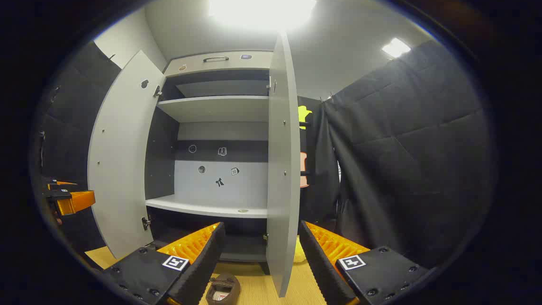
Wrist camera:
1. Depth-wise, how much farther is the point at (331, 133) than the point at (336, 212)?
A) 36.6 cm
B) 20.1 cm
B)
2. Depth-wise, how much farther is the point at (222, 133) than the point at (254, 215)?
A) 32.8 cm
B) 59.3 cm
A)
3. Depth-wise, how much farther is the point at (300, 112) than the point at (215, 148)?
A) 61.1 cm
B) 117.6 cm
A)
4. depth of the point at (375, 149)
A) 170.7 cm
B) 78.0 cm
B)
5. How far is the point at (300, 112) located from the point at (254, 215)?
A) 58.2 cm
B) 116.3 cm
B)
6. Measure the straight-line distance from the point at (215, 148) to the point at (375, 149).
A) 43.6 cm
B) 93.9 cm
B)
